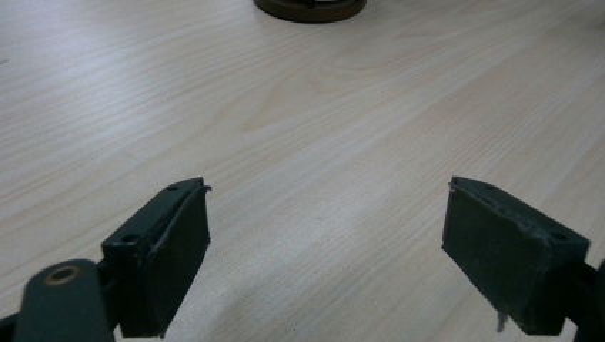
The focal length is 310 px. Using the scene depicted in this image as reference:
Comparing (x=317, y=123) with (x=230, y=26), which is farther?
(x=230, y=26)

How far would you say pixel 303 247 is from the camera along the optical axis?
133 millimetres

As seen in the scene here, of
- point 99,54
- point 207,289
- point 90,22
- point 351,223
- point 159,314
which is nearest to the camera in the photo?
point 159,314

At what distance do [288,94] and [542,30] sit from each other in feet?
0.797

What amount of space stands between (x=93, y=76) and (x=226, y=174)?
12.3 cm

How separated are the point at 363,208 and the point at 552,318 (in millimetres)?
85

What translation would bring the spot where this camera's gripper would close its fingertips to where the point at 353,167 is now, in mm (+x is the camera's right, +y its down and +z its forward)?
(17, -10, 49)

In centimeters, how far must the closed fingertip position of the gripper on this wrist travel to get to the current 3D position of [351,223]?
3.5

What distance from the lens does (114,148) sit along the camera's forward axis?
0.529ft

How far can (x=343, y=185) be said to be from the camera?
15.4 centimetres

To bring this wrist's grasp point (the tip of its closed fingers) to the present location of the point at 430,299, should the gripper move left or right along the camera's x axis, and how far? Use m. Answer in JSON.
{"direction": "right", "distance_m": 0.041}

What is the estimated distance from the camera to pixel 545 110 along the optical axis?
0.655 ft

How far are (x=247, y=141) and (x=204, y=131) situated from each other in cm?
2.5

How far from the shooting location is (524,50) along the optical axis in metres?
0.246

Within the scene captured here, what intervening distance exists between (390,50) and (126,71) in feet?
0.616

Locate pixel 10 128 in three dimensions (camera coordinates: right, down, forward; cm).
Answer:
(-15.8, -2.3, 16.6)

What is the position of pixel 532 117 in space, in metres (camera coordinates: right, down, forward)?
(0.146, -0.034, 0.195)

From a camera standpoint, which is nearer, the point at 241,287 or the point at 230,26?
the point at 241,287

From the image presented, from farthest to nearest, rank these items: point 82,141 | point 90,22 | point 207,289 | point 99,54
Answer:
point 90,22 → point 99,54 → point 82,141 → point 207,289

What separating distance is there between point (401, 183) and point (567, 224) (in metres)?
0.079

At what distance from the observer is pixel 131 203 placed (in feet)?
0.466

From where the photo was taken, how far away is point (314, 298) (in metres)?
0.120

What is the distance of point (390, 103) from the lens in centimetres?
19.6

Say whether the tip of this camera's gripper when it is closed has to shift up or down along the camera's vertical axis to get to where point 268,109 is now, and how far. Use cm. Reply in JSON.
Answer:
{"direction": "up", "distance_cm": 4.5}

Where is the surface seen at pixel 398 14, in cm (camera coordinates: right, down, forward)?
(8.5, -13.9, 27.4)

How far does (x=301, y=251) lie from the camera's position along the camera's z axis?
13.2 cm

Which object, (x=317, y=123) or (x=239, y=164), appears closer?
(x=239, y=164)
